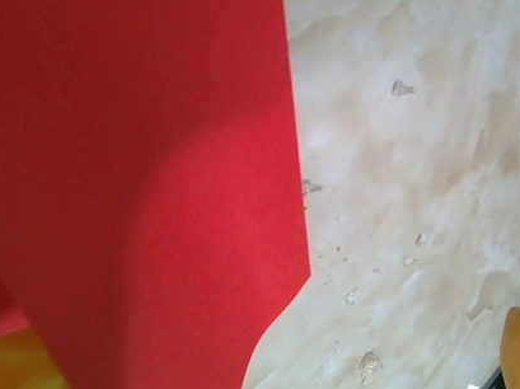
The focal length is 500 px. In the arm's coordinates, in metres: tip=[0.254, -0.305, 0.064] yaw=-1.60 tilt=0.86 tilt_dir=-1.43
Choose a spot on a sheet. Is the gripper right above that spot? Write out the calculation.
Sheet: pixel (103, 117)
Going straight down, the gripper lands at: (185, 245)
Error right in the image ≈ -0.016 m
Error up in the image ≈ 0.036 m
Image right, in the arm's axes = (cos(yaw), sin(yaw)) = (cos(-1.60), sin(-1.60)) = (-0.029, -1.000)
Image up, in the arm's axes = (-sin(yaw), cos(yaw)) = (1.000, -0.029)
Move = error right · image right + error up · image up = -0.016 · (-0.029, -1.000) + 0.036 · (1.000, -0.029) = (0.036, 0.015) m
Goal = tip + move = (0.254, -0.305) + (0.036, 0.015) = (0.290, -0.290) m
Length of the move = √(0.036² + 0.015²) = 0.039 m
Lined up (within 0.02 m)? 0.039 ≥ 0.02, so no
